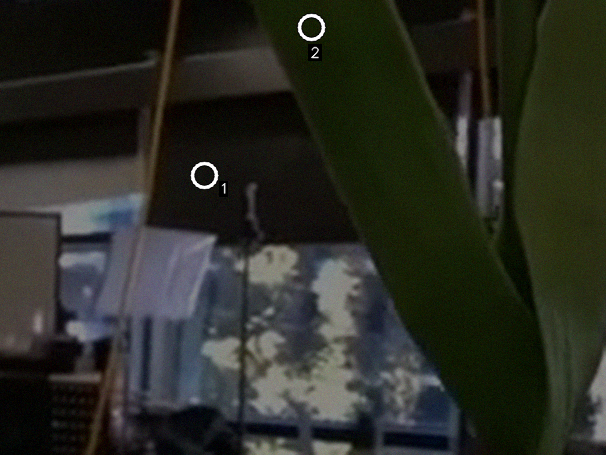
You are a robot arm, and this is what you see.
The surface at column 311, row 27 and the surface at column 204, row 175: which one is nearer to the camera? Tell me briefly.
the surface at column 311, row 27
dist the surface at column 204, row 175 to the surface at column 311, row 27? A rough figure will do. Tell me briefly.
About 4.1 m.
